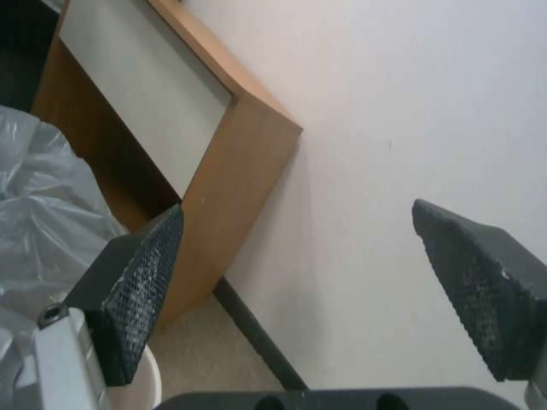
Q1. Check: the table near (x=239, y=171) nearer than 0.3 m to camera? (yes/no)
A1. no

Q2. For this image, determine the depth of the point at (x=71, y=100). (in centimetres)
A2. 62.1 cm.

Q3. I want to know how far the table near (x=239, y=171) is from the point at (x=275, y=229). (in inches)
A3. Estimated: 9.9 in.

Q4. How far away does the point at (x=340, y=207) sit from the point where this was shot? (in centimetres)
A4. 67.9 cm, roughly.

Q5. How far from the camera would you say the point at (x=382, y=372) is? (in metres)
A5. Approximately 0.664 m.

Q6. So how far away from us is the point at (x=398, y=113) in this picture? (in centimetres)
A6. 61.5 cm or so.

